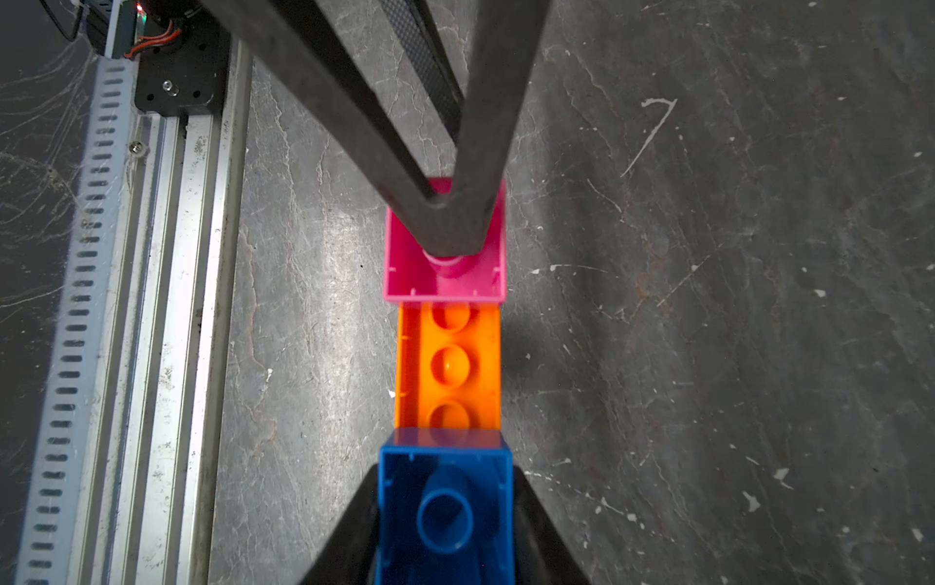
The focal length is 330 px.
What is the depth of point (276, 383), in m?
0.237
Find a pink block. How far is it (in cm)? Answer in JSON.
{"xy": [420, 279], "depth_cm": 9.4}
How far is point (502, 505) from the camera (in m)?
0.079
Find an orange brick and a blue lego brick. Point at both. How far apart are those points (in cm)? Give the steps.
Orange brick: at (449, 336), depth ≈ 10.0 cm
Blue lego brick: at (446, 470), depth ≈ 8.1 cm
Offset across the image ≈ 2.8 cm
Depth offset = 10.0 - 8.1 = 1.9 cm
Distance = sqrt(offset across the image^2 + depth offset^2) = sqrt(2.8^2 + 1.9^2) = 3.4 cm
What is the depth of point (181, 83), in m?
0.264
